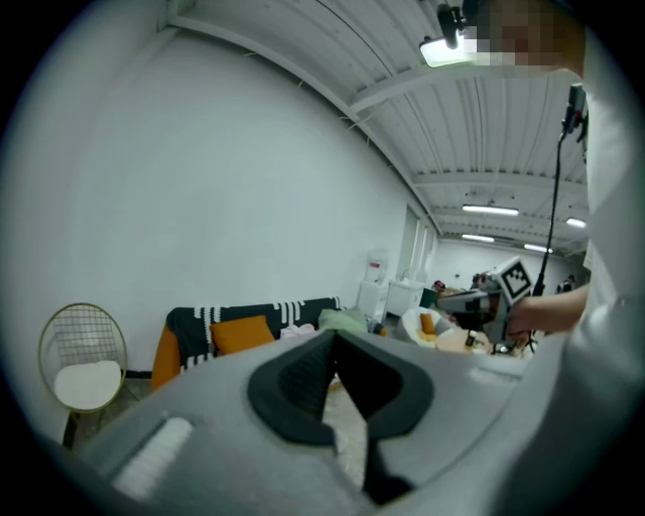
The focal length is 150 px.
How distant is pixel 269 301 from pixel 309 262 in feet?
1.64

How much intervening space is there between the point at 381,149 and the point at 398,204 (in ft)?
3.32

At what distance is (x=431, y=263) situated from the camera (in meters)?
4.94

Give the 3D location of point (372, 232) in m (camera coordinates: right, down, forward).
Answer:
(0.615, -0.328, 2.004)

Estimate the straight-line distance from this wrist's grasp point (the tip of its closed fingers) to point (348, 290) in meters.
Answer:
1.79

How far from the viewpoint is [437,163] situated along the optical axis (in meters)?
1.81

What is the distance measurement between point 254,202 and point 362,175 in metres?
1.33

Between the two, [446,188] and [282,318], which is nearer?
[282,318]

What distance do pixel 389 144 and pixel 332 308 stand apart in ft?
7.28

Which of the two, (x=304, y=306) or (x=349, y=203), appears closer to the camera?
(x=304, y=306)

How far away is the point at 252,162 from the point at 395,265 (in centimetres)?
264.6

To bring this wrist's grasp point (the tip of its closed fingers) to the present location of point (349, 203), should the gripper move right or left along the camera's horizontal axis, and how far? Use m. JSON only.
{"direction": "right", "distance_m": 0.237}

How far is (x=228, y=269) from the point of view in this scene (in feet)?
3.12

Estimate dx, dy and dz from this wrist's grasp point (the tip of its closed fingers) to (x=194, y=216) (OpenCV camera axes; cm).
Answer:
(-83.7, -30.5, 64.3)

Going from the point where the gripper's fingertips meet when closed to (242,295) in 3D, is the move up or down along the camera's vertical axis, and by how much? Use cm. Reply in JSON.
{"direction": "down", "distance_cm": 24.3}

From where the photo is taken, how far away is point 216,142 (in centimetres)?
73.5

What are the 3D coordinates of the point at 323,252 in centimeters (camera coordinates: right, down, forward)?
(-4.0, -3.9, 148.9)

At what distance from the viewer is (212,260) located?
2.860 feet

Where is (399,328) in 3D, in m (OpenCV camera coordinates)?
(1.041, 1.033, 1.948)

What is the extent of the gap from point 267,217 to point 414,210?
10.631 ft

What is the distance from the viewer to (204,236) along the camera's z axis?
81.6 centimetres

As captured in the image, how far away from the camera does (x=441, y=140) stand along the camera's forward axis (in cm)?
136.1

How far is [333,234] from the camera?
1542 mm

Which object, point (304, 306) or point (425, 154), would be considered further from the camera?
point (425, 154)

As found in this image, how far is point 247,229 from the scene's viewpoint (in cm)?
100.3

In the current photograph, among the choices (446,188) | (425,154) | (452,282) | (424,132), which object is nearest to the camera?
(424,132)

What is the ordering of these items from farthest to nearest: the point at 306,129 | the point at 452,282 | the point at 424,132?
the point at 452,282 → the point at 424,132 → the point at 306,129
